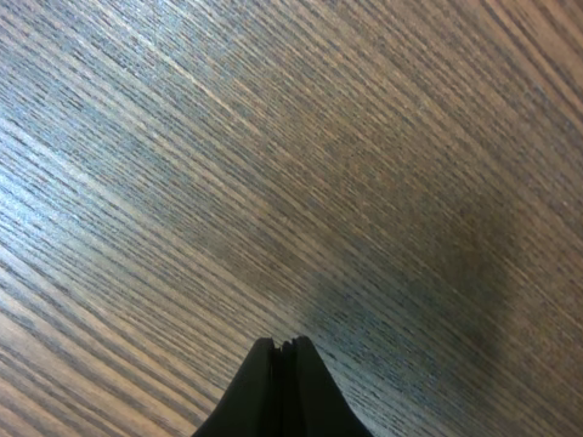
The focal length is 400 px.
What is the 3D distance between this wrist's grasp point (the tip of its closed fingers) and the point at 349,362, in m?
0.028

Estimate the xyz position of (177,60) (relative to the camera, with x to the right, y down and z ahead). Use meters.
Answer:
(-0.027, -0.037, 0.091)

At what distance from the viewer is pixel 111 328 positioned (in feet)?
0.359

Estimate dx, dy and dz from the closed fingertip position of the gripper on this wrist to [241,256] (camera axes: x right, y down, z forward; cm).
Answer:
(-1.1, -2.4, 1.0)

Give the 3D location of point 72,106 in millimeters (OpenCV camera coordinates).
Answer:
(-53, -27, 93)

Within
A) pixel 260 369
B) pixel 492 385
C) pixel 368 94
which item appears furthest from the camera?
pixel 492 385

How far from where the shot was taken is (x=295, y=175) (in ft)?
0.327

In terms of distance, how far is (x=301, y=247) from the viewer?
0.105 meters

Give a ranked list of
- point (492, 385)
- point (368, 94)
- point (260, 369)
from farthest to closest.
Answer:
point (492, 385) → point (368, 94) → point (260, 369)

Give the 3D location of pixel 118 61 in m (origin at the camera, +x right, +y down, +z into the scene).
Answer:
(-0.040, -0.037, 0.091)

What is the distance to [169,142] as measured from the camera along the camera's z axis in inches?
3.79

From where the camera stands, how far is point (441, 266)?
108mm

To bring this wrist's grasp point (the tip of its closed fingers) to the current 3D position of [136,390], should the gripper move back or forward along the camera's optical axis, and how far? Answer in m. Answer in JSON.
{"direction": "forward", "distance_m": 0.020}

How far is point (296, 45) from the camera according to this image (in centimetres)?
9.2

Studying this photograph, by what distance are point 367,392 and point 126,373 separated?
7.1 cm

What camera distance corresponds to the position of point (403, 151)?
9.9 cm

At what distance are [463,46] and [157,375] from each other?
0.120 meters

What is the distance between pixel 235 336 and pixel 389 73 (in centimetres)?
8.1

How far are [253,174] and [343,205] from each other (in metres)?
0.024

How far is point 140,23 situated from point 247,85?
2.8cm

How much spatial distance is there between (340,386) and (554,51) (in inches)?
4.12

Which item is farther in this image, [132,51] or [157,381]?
[157,381]

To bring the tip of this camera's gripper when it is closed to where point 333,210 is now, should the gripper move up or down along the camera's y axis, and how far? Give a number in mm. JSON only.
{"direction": "up", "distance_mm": 36}

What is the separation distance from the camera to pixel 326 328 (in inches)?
4.39

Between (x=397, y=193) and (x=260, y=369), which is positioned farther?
(x=397, y=193)

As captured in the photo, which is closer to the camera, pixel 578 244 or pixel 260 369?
pixel 260 369

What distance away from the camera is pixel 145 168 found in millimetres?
98
